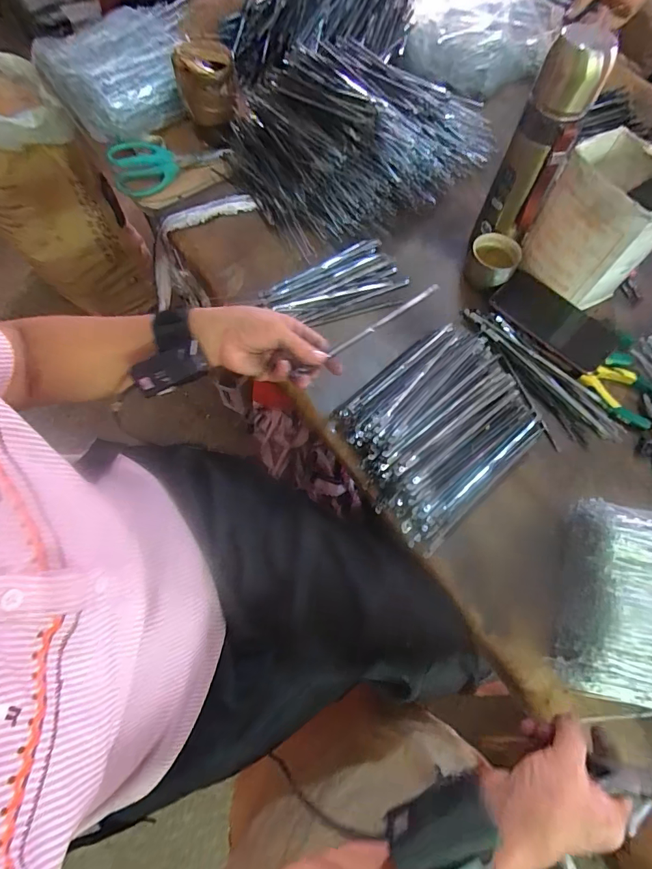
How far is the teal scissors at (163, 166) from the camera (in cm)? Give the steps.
Opposite edges: (113, 174), (225, 151)
Physical span parallel to the image plane ≈ 17.0 cm
Span in pixels = sqrt((225 - 113)^2 + (174 - 151)^2) = 114 px
Focal length ≈ 420 px
Distance = focal length * physical span / span in pixels = 420 * 17.0 / 114 = 62.6 cm
